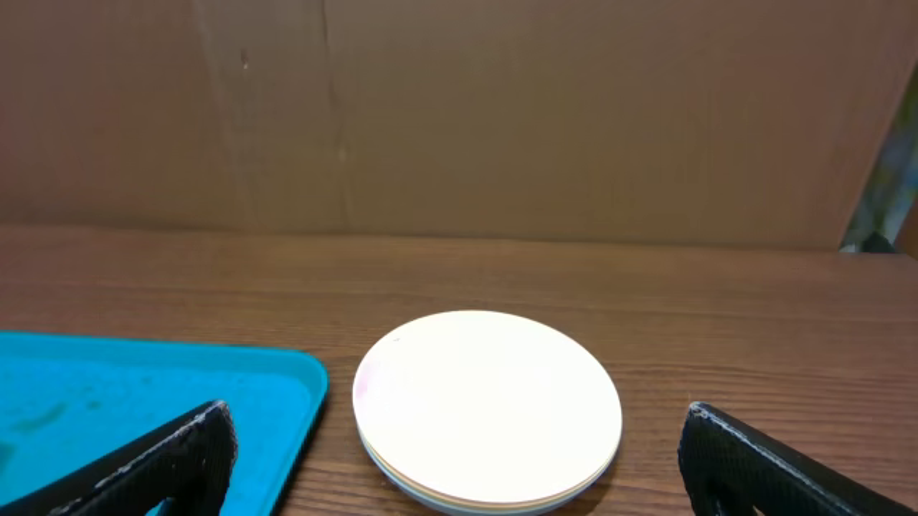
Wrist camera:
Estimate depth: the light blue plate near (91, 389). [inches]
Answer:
14
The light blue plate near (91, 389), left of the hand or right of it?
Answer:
left
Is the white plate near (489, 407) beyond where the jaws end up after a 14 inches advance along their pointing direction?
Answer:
No.
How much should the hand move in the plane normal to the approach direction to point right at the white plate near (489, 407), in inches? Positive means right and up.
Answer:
(+1, -6)
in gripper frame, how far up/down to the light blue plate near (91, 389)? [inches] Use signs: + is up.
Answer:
-7
